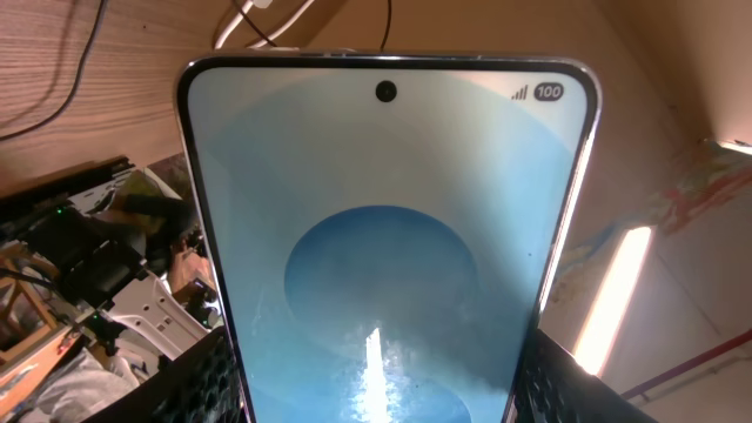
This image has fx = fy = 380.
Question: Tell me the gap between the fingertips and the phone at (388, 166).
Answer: Roughly 5.0 cm

